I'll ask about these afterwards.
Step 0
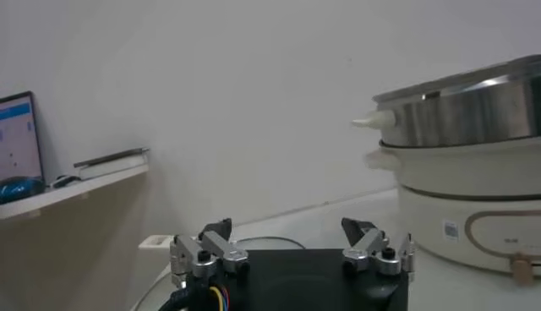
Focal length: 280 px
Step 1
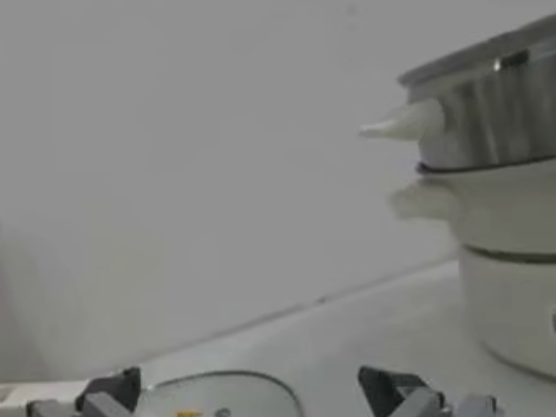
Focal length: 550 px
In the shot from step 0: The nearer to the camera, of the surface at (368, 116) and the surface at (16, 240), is the surface at (368, 116).
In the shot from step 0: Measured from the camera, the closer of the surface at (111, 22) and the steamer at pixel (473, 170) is the steamer at pixel (473, 170).
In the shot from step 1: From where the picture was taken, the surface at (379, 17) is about 67 centimetres away.
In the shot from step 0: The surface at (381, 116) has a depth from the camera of 36 centimetres.
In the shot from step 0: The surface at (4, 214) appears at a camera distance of 37 centimetres.
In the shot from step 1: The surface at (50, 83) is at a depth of 66 centimetres.
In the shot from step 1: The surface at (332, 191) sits 69 centimetres from the camera.
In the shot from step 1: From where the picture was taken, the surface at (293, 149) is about 68 centimetres away.
